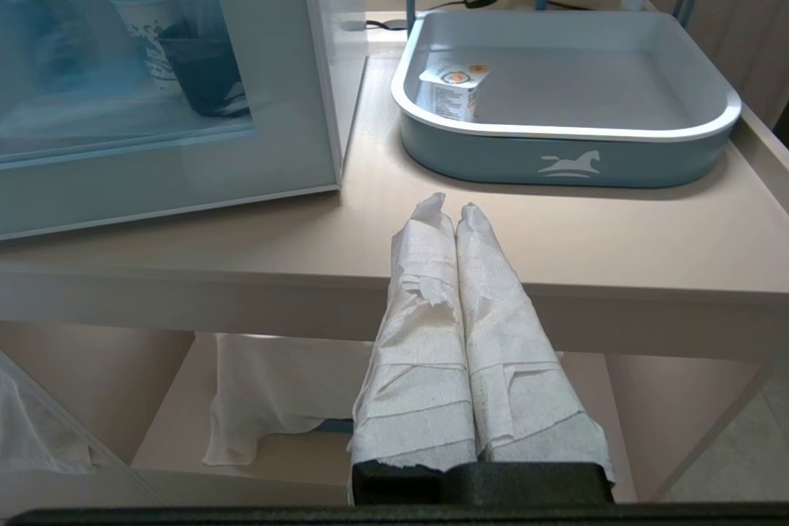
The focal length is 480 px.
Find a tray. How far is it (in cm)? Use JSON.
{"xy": [609, 104], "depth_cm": 58.6}
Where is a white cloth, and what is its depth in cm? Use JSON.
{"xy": [5, 435], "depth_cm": 79.5}
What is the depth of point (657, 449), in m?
0.669
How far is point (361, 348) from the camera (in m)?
0.673
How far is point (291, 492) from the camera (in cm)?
78.8
